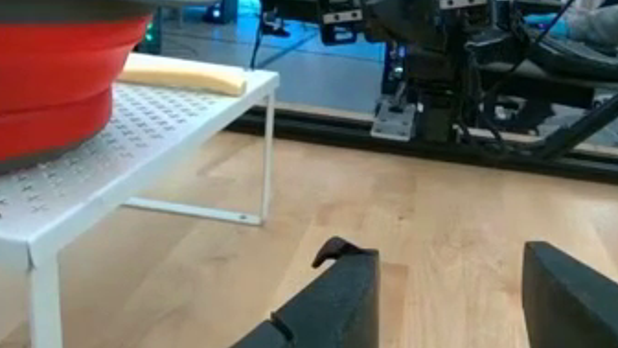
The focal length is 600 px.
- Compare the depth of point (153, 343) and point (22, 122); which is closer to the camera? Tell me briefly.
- Depth-wise, of point (153, 343) and point (22, 122), the nearer is point (22, 122).
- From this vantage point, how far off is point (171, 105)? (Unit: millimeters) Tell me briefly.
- From where the picture was taken, point (171, 105) is about 387 millimeters away.
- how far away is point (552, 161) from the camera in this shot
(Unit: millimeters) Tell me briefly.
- Measured from the camera, point (552, 161) is 724 millimeters away.
